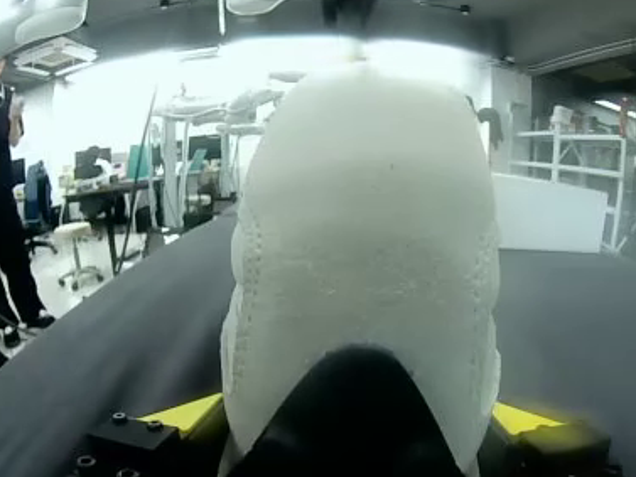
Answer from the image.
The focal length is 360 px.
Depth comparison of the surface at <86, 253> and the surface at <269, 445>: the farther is the surface at <86, 253>.
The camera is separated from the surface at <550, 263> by 14 in.
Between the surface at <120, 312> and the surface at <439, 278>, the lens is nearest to the surface at <439, 278>.
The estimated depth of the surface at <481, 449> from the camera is 3 in.
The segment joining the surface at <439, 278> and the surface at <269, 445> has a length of 2 in.
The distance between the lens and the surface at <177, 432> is 3 in.
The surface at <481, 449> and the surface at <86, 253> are 155 in apart.
